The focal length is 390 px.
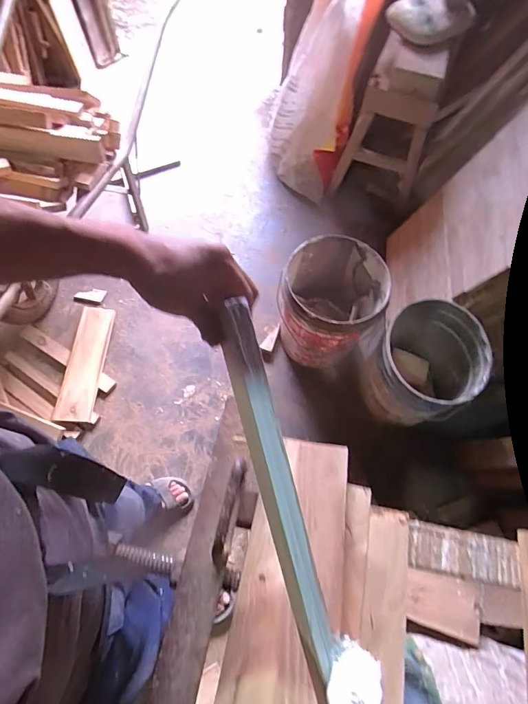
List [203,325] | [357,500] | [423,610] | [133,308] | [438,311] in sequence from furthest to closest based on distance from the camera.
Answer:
[133,308] → [438,311] → [423,610] → [357,500] → [203,325]

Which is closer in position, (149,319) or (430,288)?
(430,288)

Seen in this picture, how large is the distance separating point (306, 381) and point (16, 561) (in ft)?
4.00

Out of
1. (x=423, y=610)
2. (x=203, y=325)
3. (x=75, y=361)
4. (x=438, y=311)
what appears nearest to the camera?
(x=203, y=325)

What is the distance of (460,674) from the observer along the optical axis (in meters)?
0.87

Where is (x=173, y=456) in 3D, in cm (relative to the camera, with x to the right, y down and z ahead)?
(-29.2, 33.9, 125.8)

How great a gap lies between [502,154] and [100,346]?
1.36 metres

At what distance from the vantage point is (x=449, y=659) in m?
0.90

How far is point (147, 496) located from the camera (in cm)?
115.4

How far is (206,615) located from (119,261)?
41.7cm

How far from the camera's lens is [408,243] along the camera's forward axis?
1.42 meters

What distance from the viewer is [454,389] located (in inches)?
48.02

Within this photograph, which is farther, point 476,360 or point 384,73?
point 384,73

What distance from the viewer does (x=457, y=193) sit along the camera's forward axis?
3.895ft

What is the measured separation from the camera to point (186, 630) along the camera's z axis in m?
0.45

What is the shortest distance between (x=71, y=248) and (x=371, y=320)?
86.4cm

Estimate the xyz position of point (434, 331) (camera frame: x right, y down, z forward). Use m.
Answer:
(0.518, -0.064, 1.182)

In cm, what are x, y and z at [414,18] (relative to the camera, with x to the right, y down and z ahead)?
(46.3, -102.7, 119.9)

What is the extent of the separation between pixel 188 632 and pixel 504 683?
0.84 meters

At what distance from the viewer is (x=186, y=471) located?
4.076 feet

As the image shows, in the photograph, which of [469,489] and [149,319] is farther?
[149,319]

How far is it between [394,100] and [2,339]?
5.161ft

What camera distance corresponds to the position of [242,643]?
49.8 cm
